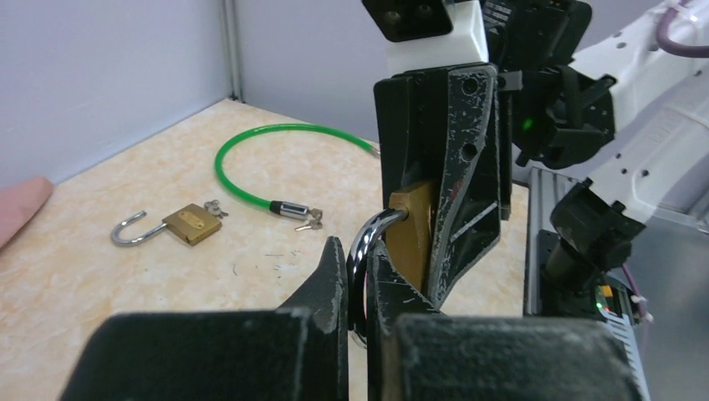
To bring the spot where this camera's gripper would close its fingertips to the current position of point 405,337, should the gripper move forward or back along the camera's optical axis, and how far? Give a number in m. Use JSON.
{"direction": "back", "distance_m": 0.115}

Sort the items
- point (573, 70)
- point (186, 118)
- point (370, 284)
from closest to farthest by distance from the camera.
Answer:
point (370, 284), point (573, 70), point (186, 118)

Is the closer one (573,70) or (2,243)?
(573,70)

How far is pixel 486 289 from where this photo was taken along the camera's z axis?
0.49m

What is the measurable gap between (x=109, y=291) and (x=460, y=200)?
0.43 m

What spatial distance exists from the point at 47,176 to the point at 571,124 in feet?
2.36

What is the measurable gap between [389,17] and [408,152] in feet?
0.24

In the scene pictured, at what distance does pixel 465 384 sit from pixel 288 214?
1.744ft

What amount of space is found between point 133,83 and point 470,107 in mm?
688

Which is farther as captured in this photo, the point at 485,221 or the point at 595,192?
the point at 595,192

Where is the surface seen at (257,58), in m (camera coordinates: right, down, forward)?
(-0.244, -0.337, 0.849)

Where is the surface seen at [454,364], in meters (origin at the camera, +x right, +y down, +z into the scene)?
(0.008, 0.014, 0.031)

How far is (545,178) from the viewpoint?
72.7cm

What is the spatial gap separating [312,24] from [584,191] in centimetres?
60.8

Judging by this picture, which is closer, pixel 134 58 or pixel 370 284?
pixel 370 284

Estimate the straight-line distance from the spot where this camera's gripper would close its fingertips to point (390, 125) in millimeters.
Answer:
83

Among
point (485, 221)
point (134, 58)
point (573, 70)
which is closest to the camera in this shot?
point (485, 221)

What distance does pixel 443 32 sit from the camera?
19.7 cm

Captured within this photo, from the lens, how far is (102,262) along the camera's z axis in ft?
1.48

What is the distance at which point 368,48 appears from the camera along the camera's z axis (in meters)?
0.74

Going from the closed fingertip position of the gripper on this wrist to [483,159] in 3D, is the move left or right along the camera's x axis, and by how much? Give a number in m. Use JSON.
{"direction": "right", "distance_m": 0.067}

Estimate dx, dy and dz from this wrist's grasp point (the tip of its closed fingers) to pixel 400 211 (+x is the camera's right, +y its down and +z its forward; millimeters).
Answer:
(18, -14, 15)

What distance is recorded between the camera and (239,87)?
2.970 ft

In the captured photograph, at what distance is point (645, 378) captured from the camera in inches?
15.97

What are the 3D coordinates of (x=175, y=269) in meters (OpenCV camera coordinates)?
(-0.235, 0.088, 0.456)

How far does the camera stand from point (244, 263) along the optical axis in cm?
47.7

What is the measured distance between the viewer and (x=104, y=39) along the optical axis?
0.58 meters
